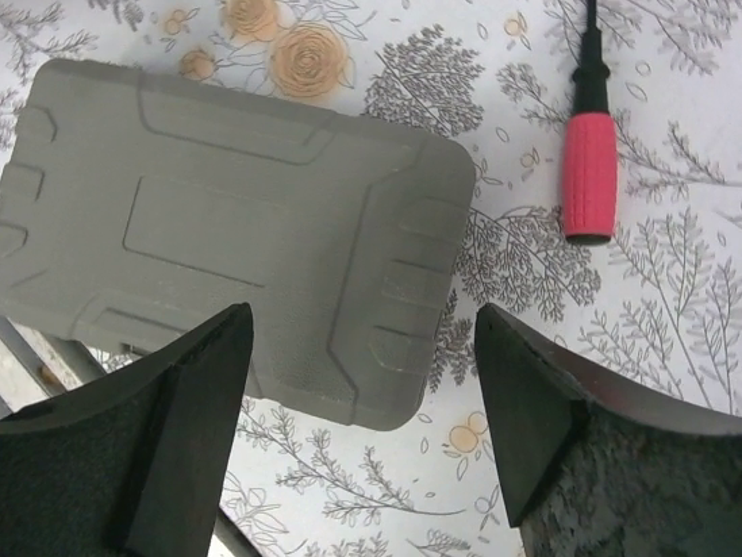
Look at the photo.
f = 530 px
[request] Would a sideways shift to the camera's right take the gripper away from or toward the pink handle?
[reply] Toward.
[request] Which way, right or left, would I slide the gripper in a photo edit to move it toward the pink handle?
[reply] Right.
